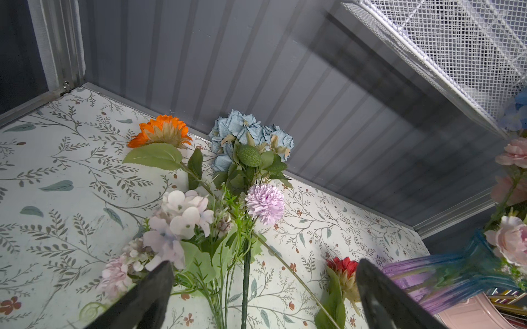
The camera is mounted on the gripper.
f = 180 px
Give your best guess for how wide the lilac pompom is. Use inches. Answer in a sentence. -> It measures about 2.1 in.
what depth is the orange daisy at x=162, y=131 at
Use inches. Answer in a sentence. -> I'd estimate 13.1 in.
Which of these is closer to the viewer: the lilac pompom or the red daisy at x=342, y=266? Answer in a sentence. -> The lilac pompom is closest.
